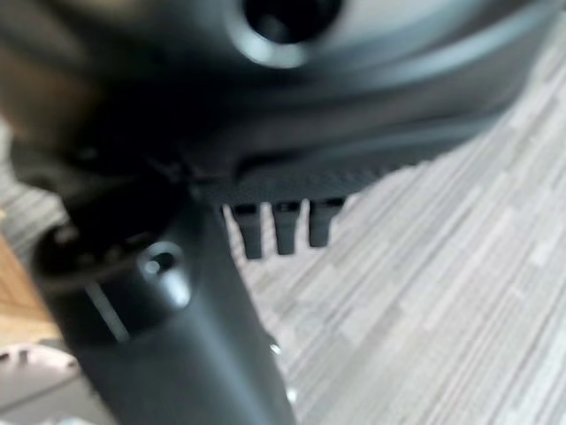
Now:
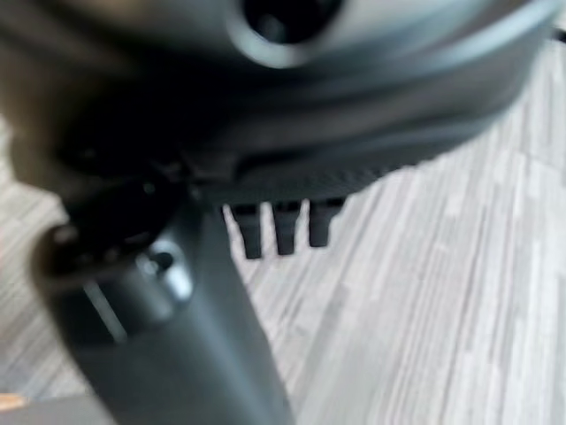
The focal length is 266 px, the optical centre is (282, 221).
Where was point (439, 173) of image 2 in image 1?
[534, 213]
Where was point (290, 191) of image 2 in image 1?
on the gripper
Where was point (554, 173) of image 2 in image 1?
out of view
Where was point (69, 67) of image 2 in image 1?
on the gripper
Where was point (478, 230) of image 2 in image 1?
[560, 287]
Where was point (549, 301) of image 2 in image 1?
out of view
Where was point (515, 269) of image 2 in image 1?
out of view
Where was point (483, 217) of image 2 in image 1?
out of view
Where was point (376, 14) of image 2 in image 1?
moved
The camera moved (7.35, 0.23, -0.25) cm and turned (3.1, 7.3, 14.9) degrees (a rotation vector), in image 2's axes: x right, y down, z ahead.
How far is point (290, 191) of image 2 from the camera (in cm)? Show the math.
Same point in image 1: it moves with the camera, so can't triangulate
Depth by eye ≈ 7.1 cm
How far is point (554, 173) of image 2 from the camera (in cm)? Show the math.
Same point in image 1: out of view, so can't triangulate
Depth by eye ≈ 69.4 cm
